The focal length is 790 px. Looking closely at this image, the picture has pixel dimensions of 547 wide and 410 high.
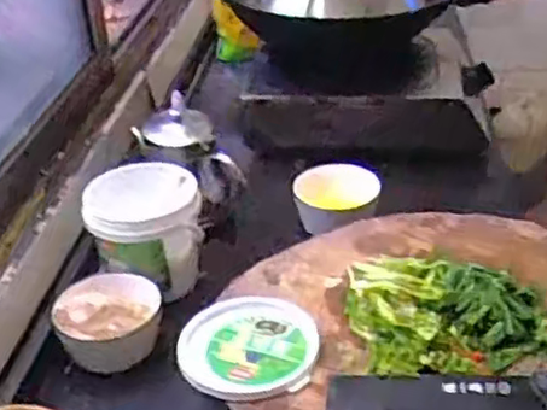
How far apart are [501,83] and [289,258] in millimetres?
1643

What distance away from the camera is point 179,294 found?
931 mm

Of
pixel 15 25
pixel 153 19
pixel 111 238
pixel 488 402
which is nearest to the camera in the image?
pixel 488 402

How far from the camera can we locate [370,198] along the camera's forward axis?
3.221 feet

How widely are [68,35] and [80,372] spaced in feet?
1.931

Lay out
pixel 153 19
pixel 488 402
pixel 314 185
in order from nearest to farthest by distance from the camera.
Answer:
pixel 488 402 < pixel 314 185 < pixel 153 19

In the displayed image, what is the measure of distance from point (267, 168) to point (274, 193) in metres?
0.044

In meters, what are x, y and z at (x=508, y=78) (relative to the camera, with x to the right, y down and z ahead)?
(0.692, -0.370, 2.288)

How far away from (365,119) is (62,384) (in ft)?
1.782

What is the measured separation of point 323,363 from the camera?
2.329ft

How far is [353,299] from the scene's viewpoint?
0.764m

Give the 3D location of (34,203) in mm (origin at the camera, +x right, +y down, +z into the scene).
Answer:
(-257, -2, 869)

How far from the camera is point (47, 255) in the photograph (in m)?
0.847

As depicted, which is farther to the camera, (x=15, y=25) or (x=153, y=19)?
(x=153, y=19)

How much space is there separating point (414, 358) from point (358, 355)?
5.6 centimetres

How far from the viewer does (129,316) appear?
82.5 cm

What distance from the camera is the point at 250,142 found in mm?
1145

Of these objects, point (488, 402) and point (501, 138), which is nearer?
point (488, 402)

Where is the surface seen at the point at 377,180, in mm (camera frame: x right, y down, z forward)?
(130, -31, 984)

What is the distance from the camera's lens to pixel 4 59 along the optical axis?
3.937ft

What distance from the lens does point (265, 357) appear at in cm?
71.7

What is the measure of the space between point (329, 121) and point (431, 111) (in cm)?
14.6

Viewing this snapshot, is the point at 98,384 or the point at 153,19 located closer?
the point at 98,384
